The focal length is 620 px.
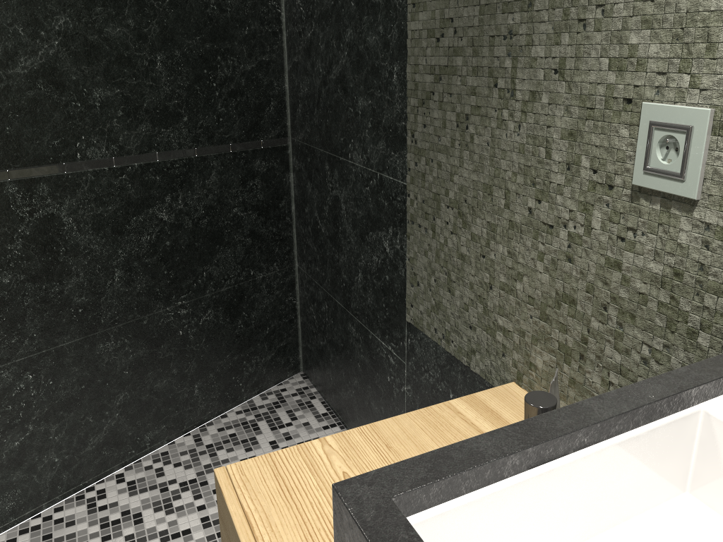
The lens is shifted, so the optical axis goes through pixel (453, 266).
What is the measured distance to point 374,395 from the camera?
6.98 feet

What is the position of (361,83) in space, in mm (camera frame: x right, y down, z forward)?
(-279, -551, 1858)

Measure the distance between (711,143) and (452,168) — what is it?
2.34 ft

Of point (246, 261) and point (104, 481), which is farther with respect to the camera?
point (246, 261)

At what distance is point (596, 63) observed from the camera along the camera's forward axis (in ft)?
3.39

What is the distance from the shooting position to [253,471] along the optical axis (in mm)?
1055

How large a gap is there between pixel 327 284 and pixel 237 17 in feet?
3.34

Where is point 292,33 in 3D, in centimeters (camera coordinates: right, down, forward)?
(-61, -88, 232)

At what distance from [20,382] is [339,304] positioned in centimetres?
100

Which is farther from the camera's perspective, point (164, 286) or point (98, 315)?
point (164, 286)

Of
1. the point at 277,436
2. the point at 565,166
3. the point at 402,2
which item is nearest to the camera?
the point at 565,166

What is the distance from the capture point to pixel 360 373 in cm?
221

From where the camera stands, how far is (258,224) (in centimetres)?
248

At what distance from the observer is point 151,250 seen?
2100 millimetres

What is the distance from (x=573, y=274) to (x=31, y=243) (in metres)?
1.57

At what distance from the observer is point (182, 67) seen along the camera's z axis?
2065mm

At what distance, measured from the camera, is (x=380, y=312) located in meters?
1.98

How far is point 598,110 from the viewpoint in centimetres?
104

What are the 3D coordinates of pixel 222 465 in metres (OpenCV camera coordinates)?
(-0.83, 0.71, 2.21)

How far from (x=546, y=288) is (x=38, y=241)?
150cm

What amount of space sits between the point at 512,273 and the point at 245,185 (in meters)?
1.45

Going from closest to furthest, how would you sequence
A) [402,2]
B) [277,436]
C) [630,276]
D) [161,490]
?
[630,276] < [402,2] < [161,490] < [277,436]
